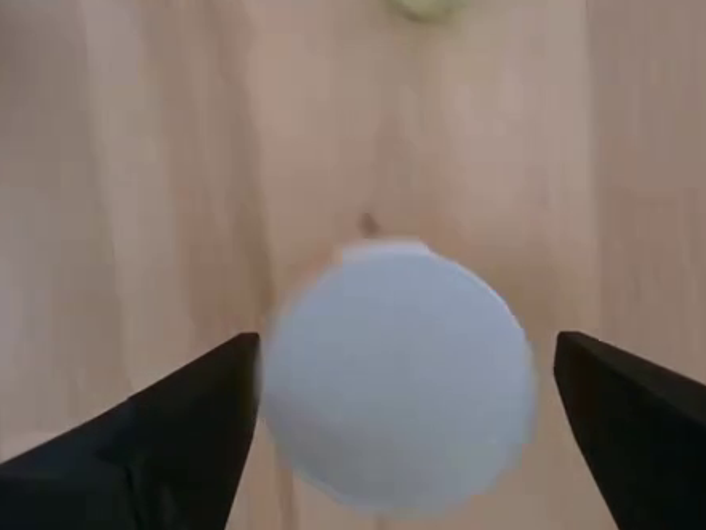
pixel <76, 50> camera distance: 14.7 cm.
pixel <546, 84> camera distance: 14.0 cm.
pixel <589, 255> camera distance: 14.3 cm.
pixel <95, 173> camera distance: 15.0 cm.
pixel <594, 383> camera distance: 9.1 cm.
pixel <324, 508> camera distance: 15.4 cm.
